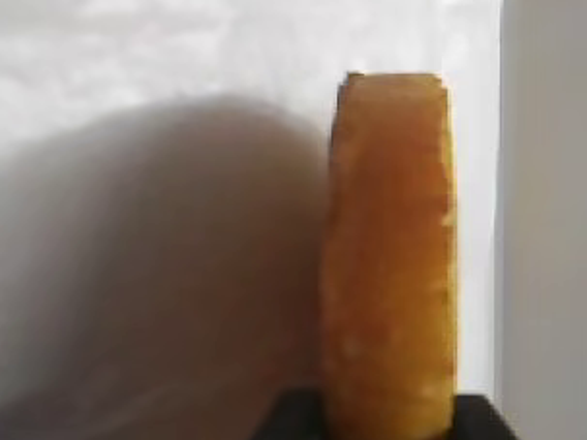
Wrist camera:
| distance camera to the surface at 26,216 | 5.4 inches |
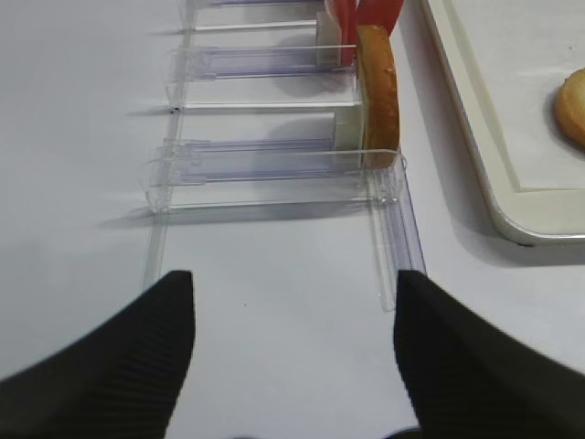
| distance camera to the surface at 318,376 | 10.4 inches |
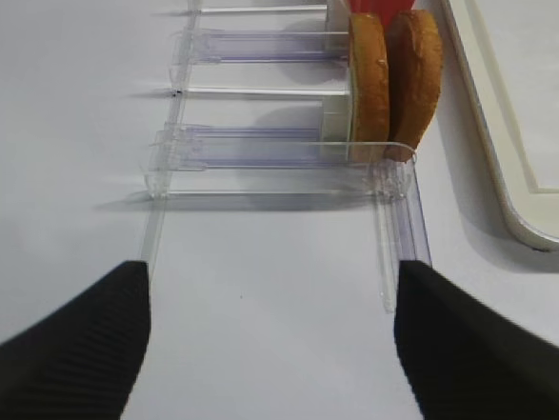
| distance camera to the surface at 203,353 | 10.9 inches |
